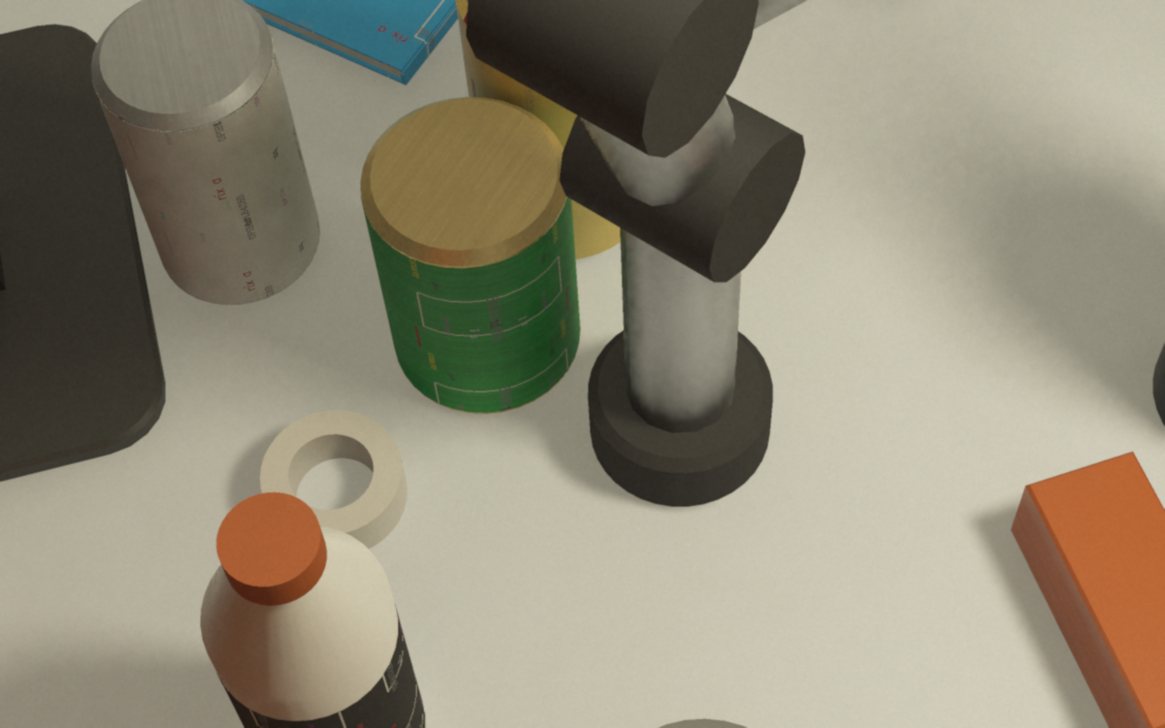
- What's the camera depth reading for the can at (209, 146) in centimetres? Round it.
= 72
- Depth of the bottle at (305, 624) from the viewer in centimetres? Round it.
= 58
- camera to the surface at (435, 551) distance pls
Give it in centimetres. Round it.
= 75
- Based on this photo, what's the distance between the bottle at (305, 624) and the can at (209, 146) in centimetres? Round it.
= 21
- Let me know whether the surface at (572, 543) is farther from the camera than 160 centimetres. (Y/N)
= N
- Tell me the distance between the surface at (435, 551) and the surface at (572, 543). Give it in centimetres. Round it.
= 5
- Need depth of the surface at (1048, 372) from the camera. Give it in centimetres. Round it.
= 78
